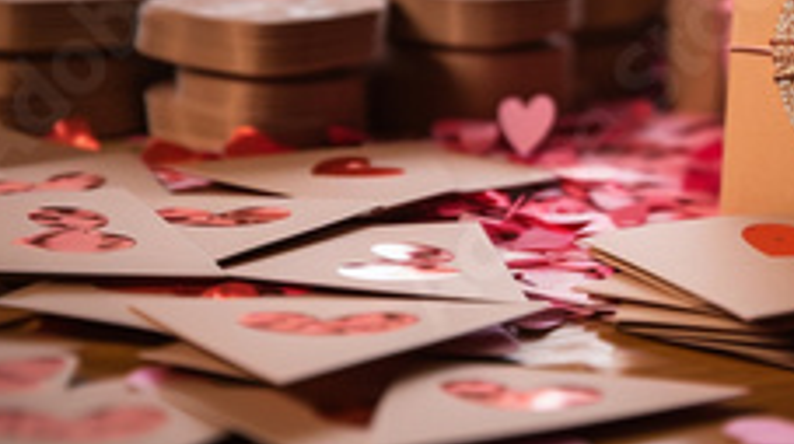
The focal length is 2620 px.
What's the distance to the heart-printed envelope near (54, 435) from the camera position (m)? 0.544 metres
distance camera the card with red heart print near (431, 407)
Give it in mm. 563 millimetres
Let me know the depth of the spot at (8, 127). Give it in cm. 76.1 centimetres
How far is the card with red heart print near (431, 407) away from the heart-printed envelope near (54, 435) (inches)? 3.1 inches
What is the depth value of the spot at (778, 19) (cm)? 68.4 centimetres
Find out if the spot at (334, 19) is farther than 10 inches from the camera yes
